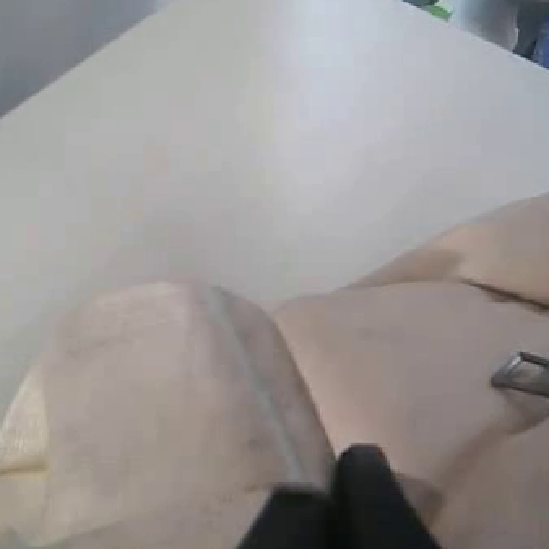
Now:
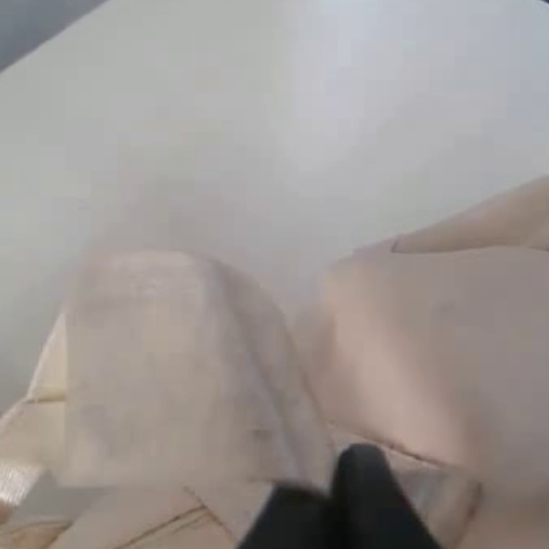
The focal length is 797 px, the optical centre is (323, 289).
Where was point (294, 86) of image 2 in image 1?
[267, 141]
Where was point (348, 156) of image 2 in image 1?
[320, 209]
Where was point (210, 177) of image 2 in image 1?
[181, 234]
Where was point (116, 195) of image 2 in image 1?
[86, 254]
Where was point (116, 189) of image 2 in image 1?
[86, 248]
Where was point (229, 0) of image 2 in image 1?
[203, 57]
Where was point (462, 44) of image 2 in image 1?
[433, 95]
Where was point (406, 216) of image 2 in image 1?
[378, 268]
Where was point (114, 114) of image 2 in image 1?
[86, 173]
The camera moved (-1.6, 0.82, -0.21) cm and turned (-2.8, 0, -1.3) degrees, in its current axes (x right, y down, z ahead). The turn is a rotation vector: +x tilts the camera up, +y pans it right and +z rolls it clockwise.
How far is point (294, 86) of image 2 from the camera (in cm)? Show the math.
Same point in image 1: (267, 141)
Lens distortion: small
Without the rotation = (267, 141) rotated by (2.8, 0, 1.3) degrees = (270, 99)
Parallax in x = 270 - 294 = -24 px
Pixels from centre = 270 - 323 = -53 px
Depth = (focal length · move right - pixels from centre · move ahead) / parallax = (797 · (-1.6) - (-53) · (-0.21)) / (-24) = (-1275.2 - 11.13) / (-24) = -1286.33 / (-24) = 53.6 cm
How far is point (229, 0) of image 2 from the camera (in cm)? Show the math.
Same point in image 1: (203, 57)
Lens distortion: small
Without the rotation = (203, 57) rotated by (2.8, 0, 1.3) degrees = (207, 11)
Parallax in x = 207 - 229 = -22 px
Pixels from centre = 207 - 323 = -116 px
Depth = (focal length · move right - pixels from centre · move ahead) / parallax = (797 · (-1.6) - (-116) · (-0.21)) / (-22) = (-1275.2 - 24.36) / (-22) = -1299.56 / (-22) = 59.1 cm
